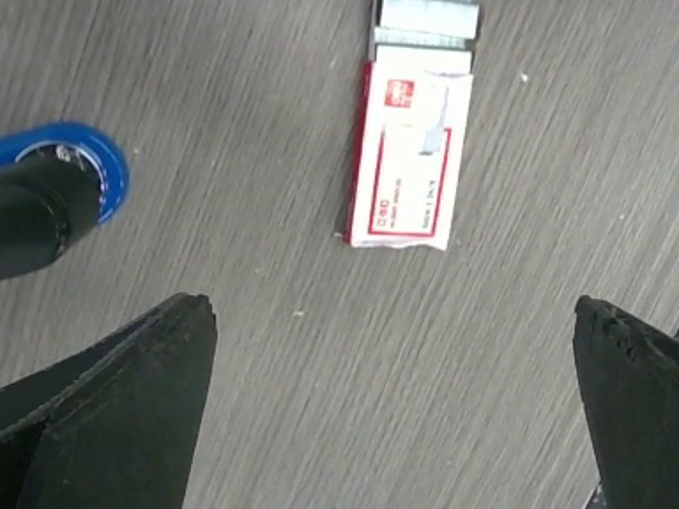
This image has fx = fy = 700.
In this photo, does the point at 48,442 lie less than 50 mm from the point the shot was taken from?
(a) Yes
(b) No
(b)
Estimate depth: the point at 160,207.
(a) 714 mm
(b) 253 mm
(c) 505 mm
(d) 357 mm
(b)
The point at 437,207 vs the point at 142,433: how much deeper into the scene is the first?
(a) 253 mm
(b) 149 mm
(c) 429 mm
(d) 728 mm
(b)
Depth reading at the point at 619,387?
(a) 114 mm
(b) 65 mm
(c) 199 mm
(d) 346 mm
(a)
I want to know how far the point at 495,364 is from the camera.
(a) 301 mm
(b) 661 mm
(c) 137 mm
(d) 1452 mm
(a)
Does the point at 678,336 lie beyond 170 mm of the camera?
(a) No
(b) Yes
(b)
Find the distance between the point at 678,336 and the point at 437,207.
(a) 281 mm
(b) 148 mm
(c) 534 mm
(b)
